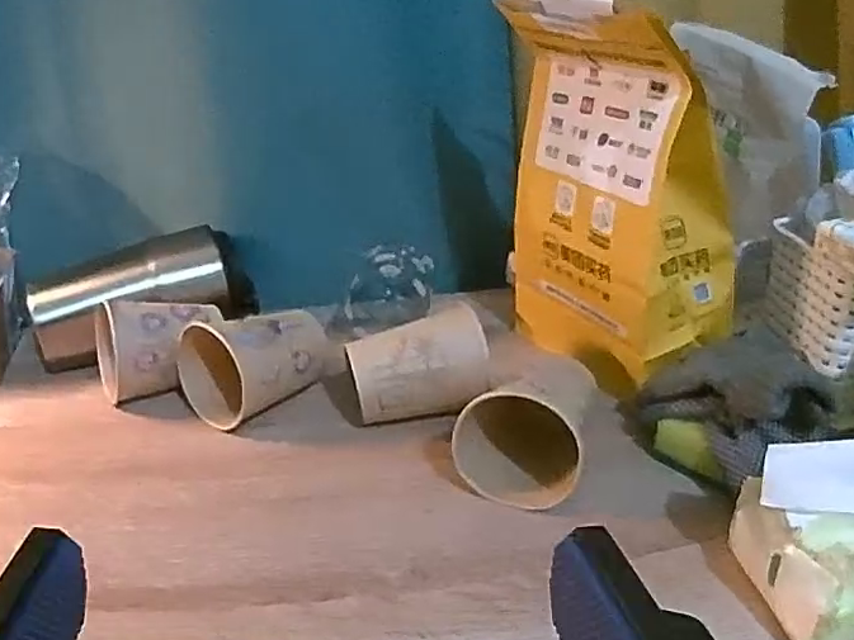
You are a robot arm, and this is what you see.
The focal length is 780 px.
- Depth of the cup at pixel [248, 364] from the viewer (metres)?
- about 0.474 m
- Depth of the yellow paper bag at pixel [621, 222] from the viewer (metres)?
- about 0.452 m
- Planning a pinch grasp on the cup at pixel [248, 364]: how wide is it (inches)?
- about 2.3 in
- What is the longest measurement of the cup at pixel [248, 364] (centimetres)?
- about 10.2 cm
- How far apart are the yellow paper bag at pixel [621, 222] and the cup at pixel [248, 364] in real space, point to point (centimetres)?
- about 24.6 cm
